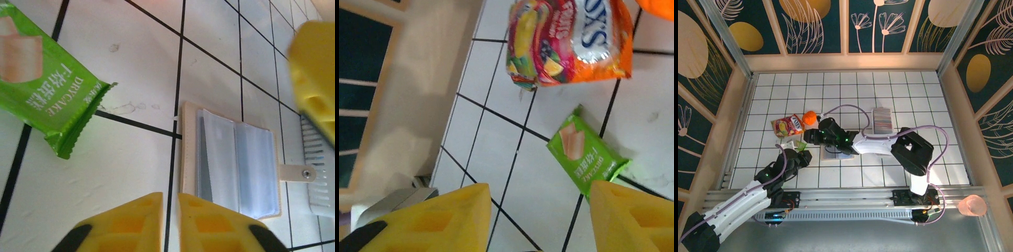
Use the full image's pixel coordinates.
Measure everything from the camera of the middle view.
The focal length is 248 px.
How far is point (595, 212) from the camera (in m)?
0.085
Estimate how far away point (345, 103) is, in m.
0.423
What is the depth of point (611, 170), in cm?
18.3
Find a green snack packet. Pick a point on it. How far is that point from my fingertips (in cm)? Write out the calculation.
Where the fingertips would meet: pixel (539, 195), depth ≈ 9.3 cm
Green snack packet: pixel (584, 161), depth ≈ 20.2 cm
Ahead = object depth - fingertip depth = 20.2 - 9.3 = 10.9 cm
Right of the fingertips ≈ 3.9 cm
Down from the fingertips ≈ 1.2 cm
Straight-line distance = sqrt(ahead^2 + right^2 + down^2) = sqrt(10.9^2 + 3.9^2 + 1.2^2) = 11.6 cm
